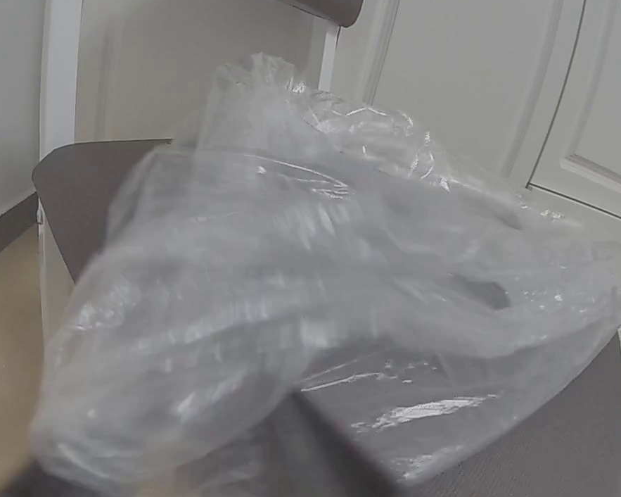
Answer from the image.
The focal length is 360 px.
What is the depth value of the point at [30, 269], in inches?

about 24.8 inches

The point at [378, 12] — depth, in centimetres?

about 46.6 centimetres

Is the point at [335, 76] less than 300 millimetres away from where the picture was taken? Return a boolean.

false

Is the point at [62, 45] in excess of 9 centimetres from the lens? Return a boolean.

true

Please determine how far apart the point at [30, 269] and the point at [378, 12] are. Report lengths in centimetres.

about 82.3 centimetres

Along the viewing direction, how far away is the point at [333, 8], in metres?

about 0.387 metres

